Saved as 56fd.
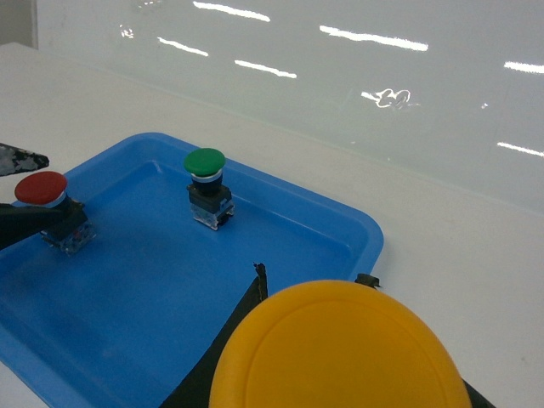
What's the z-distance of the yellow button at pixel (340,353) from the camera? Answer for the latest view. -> 6.5 cm.
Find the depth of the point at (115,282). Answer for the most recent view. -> 30.2 cm.
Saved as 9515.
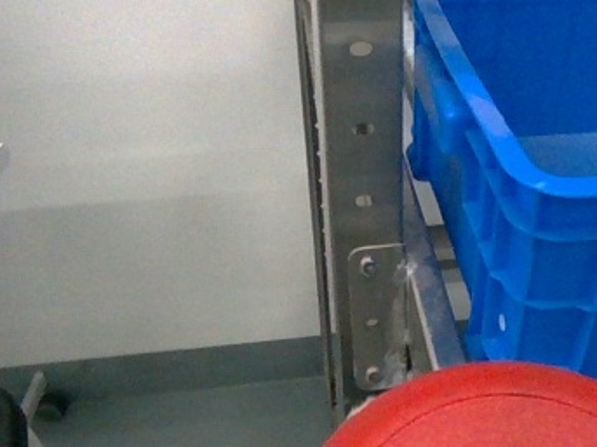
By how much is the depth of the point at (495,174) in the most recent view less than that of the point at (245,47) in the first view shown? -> 16.1 cm.
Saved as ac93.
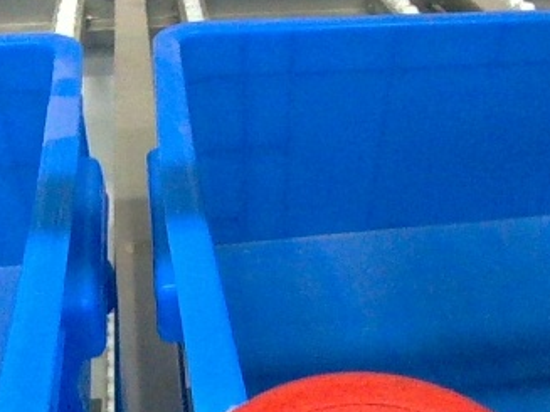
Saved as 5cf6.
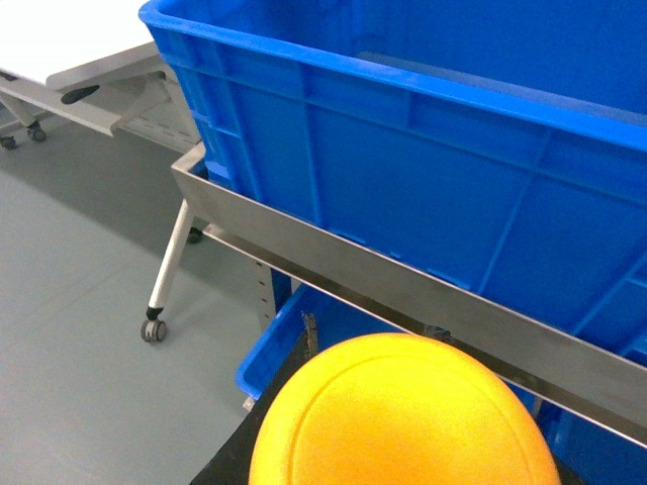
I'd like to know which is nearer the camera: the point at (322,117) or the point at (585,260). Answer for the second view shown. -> The point at (585,260).
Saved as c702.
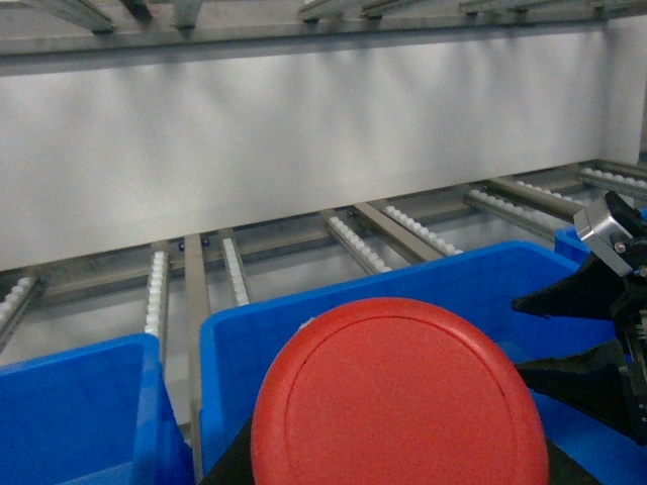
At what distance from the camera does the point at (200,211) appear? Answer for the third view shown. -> 25.6 cm.
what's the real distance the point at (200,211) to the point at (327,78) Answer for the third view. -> 20.1 cm.
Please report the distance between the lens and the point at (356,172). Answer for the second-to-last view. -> 27.3 cm.
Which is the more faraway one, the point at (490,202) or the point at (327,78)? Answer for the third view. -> The point at (490,202).
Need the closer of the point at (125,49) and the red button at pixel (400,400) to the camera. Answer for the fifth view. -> The red button at pixel (400,400).
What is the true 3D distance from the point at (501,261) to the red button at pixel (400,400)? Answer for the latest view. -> 50.1 cm.
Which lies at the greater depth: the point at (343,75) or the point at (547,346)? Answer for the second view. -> The point at (343,75).
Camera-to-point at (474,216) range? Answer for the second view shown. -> 40.2 cm.
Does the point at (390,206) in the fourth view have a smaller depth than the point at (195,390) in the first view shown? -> No.
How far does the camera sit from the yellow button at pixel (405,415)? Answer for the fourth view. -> 7.1 cm.
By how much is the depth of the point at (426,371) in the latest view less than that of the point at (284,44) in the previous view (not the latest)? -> 16.0 cm.
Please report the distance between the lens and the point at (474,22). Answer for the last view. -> 113.6 cm.
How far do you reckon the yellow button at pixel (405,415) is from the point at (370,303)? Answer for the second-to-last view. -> 31.1 cm.
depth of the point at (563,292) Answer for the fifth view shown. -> 31.6 cm.
